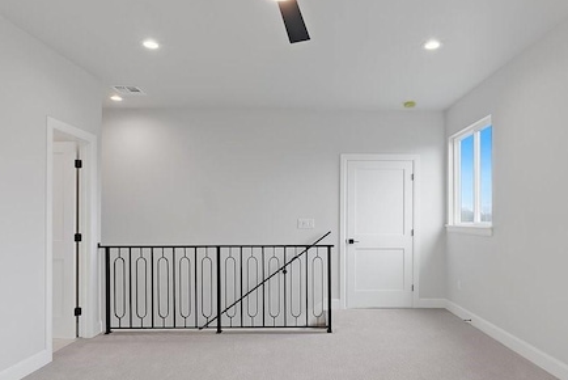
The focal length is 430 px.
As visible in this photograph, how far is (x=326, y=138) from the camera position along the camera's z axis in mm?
5729

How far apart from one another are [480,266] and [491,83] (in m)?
1.90

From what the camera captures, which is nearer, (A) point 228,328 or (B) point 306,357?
(B) point 306,357

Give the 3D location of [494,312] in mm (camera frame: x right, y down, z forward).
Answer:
(2101, 1223, 4084)

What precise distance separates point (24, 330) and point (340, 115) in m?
4.17

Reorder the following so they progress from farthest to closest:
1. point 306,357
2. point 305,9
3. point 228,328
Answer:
point 228,328, point 306,357, point 305,9

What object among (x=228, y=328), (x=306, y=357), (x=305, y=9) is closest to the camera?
(x=305, y=9)

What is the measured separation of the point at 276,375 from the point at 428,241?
318cm

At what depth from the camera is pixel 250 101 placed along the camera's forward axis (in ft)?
17.7

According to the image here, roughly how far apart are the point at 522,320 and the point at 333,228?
8.61ft

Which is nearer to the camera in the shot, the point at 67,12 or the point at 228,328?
the point at 67,12

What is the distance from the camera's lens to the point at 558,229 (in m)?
3.05

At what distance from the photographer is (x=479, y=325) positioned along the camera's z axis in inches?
174

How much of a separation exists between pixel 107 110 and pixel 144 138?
600 millimetres

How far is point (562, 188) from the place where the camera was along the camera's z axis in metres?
3.03

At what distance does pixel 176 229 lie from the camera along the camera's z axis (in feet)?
18.7

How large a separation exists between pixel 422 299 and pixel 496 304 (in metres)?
1.58

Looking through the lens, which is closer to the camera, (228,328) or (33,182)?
(33,182)

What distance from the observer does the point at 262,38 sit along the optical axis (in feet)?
11.6

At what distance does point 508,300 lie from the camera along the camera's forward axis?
12.4ft

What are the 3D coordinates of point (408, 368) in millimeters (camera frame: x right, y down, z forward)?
(999, 1428, 3282)

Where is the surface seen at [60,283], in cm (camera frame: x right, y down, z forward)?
(-223, 95, 446)

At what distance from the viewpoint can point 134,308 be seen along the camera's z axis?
5.69 meters
